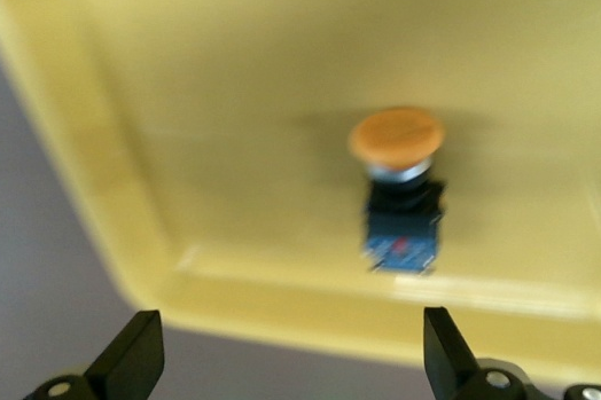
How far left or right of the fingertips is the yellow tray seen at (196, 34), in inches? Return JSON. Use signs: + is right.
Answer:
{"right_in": -2}
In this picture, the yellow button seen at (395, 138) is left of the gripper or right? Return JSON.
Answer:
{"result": "right"}
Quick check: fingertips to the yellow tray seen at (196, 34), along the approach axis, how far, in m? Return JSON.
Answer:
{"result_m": 0.06}
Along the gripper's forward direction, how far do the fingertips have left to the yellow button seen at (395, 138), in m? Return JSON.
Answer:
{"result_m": 0.04}
